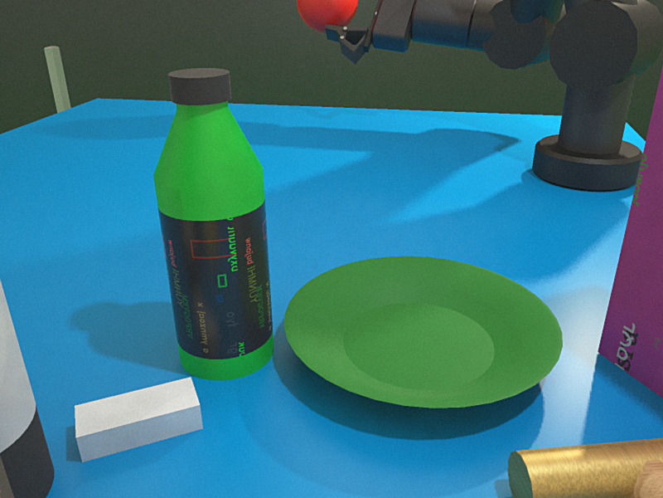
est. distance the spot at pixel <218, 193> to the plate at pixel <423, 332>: 0.164 m.
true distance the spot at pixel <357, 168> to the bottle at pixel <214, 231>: 0.413 m.
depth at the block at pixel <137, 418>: 0.292 m.
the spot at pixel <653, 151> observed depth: 0.303 m.
